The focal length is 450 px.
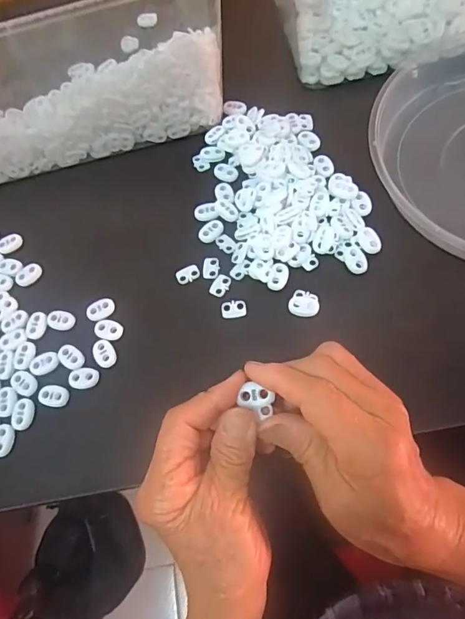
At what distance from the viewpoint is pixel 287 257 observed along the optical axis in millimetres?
348

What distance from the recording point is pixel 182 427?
23.4 cm

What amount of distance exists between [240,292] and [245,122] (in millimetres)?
170

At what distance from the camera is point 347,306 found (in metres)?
0.338

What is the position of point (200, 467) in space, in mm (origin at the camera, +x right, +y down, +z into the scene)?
(-18, 87, 246)

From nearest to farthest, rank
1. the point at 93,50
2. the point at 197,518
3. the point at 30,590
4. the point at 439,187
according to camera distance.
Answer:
1. the point at 197,518
2. the point at 439,187
3. the point at 93,50
4. the point at 30,590

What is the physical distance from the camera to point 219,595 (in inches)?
8.75

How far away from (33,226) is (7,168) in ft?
0.205

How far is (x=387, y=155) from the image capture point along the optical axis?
15.09 inches

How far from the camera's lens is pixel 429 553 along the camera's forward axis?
222 millimetres

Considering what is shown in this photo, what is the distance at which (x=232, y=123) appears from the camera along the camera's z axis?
41.5 centimetres

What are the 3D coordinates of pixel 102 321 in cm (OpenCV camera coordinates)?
(-10.1, 0.9, 34.8)

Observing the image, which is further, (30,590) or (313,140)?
(30,590)

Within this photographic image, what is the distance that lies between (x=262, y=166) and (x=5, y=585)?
1.094 metres

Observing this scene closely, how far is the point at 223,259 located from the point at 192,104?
0.142 meters

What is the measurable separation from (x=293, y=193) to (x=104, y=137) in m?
0.180

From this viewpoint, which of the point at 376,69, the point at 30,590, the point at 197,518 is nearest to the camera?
the point at 197,518

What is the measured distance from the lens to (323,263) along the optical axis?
34.7 centimetres

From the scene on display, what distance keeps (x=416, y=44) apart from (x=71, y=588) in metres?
1.087

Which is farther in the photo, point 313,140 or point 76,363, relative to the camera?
point 313,140

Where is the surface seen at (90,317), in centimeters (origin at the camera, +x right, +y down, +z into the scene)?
(-11.1, 0.6, 34.9)

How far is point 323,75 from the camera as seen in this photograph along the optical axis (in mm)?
420

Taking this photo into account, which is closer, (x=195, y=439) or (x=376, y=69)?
(x=195, y=439)
